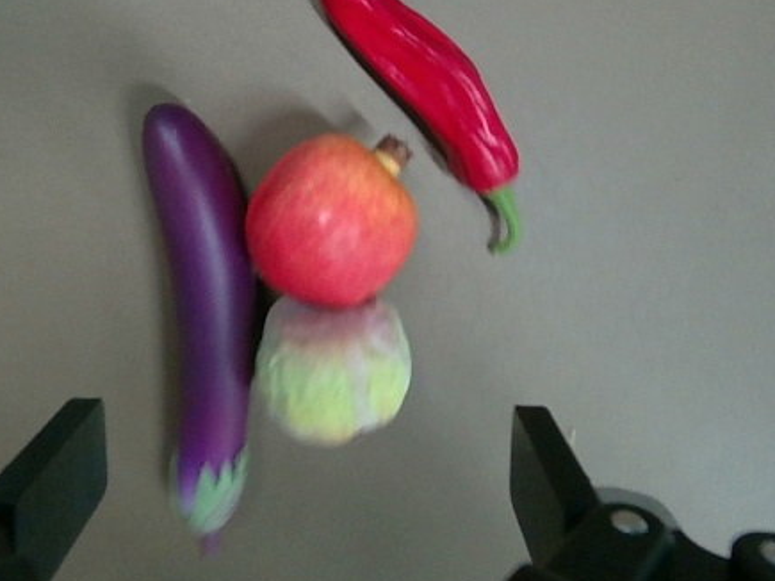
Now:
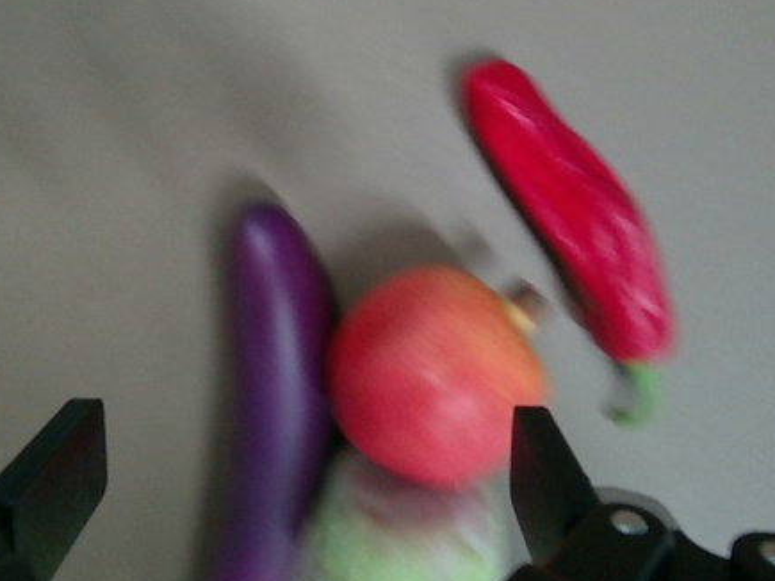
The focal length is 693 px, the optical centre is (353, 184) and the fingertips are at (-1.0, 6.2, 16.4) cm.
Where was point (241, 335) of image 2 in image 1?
[168, 218]
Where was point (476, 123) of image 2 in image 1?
[331, 13]
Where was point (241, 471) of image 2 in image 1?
[190, 333]
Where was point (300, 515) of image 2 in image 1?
[248, 365]
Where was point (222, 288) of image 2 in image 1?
[144, 183]
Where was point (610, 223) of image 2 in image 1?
[451, 78]
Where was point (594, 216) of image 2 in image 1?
[437, 74]
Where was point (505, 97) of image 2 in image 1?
out of view
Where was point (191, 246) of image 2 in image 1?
[111, 155]
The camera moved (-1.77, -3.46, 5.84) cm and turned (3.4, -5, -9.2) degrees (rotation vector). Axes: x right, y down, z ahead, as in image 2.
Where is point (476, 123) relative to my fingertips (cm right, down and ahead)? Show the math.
In image 1: (331, 13)
Lens distortion: small
Corrected for the turn = (331, 13) rotated by (-3.4, 5, 9.2) degrees = (415, 59)
Parallax in y = 59 − 123 = -64 px
Pixels from centre = 59 − 184 = -125 px
Depth = (focal length × move down − pixels from centre × move ahead) / parallax = (693 × (-3.46) − (-125) × 5.84) / (-64) = (-2397.78 − (-730)) / (-64) = -1667.78 / (-64) = 26.1 cm
Right of the camera = (x − centre x) × depth / focal length = (476 − 353) × 26.1 / 693 = 4.6 cm
Down from the camera = (y − centre y) × depth / focal length = (123 − 184) × 26.1 / 693 = -2.3 cm
Offset = (right, down, depth) − fingertips = (4.6, -2.3, 26.1) − (-1.0, 6.2, 16.4) = (5.6, -8.5, 9.7) cm
Between the fingers? no
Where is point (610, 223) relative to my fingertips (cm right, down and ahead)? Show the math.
In image 1: (451, 78)
Lens distortion: small
Corrected for the turn = (451, 78) rotated by (-3.4, 5, 9.2) degrees = (525, 140)
Parallax in x = 525 − 610 = -85 px
Pixels from centre = 525 − 353 = 172 px
Depth = (focal length × move right − pixels from centre × move ahead) / parallax = (693 × (-1.77) − 172 × 5.84) / (-85) = (-1226.61 − 1004.48) / (-85) = -2231.09 / (-85) = 26.2 cm
Right of the camera = (x − centre x) × depth / focal length = (610 − 353) × 26.2 / 693 = 9.7 cm
Down from the camera = (y − centre y) × depth / focal length = (223 − 184) × 26.2 / 693 = 1.5 cm
Offset = (right, down, depth) − fingertips = (9.7, 1.5, 26.2) − (-1.0, 6.2, 16.4) = (10.7, -4.7, 9.8) cm
Between the fingers? no
